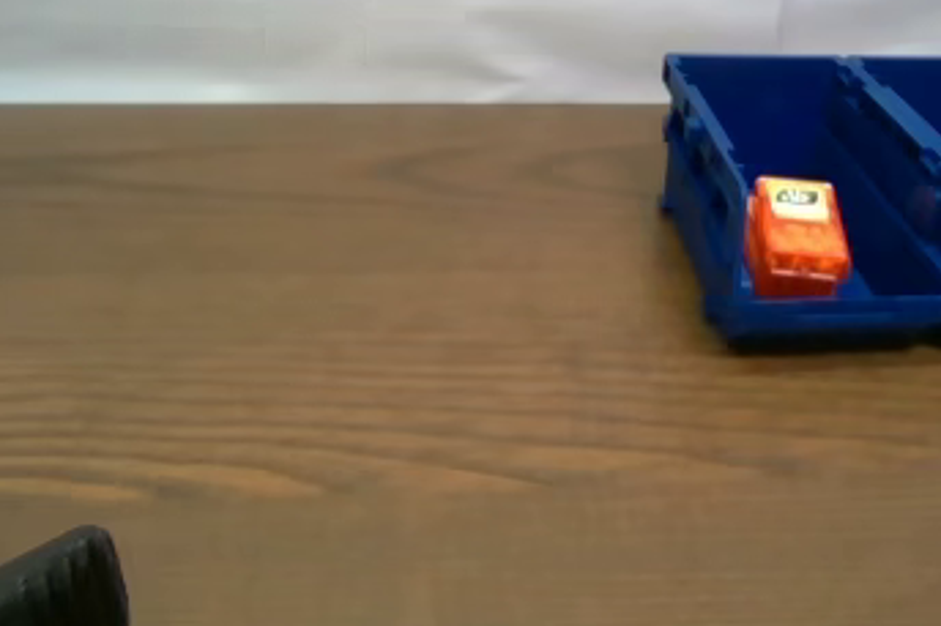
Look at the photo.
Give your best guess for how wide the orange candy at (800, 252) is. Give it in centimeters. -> It measures about 4.1cm.
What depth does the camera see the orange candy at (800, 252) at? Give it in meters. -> About 0.379m.
